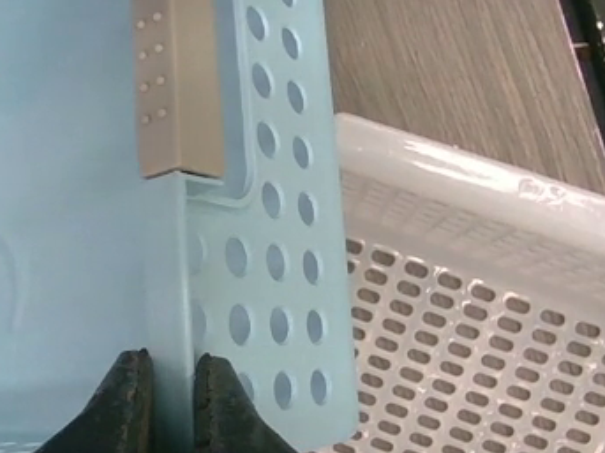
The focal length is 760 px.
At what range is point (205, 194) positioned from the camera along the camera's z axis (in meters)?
0.16

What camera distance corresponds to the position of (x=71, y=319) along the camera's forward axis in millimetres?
267

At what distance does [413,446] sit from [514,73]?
17.7 cm

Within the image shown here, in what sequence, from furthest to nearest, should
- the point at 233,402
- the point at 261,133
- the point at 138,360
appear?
the point at 261,133
the point at 138,360
the point at 233,402

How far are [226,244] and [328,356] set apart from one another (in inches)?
1.80

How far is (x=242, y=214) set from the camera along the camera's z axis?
0.17 m

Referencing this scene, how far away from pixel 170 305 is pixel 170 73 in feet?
0.14

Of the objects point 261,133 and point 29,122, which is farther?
point 29,122

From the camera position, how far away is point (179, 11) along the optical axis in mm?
145

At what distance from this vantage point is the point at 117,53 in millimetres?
265

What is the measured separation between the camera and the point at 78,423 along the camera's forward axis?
98 millimetres

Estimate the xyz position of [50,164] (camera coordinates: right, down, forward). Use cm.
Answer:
(-9.6, -2.4, 28.1)

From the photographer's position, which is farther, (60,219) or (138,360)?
(60,219)

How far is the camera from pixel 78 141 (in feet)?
0.89

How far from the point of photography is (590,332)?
362mm

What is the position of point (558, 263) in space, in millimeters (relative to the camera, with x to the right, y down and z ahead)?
(94, 15, 302)

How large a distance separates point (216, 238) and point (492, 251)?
0.643 ft

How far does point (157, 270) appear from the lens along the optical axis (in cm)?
13.8

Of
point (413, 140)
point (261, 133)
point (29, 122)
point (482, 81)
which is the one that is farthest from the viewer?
point (482, 81)

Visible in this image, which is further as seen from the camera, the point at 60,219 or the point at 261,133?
the point at 60,219

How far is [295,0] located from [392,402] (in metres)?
0.22

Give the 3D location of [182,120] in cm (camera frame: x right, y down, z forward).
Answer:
(-2.2, -1.9, 14.0)

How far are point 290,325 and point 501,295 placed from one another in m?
0.20
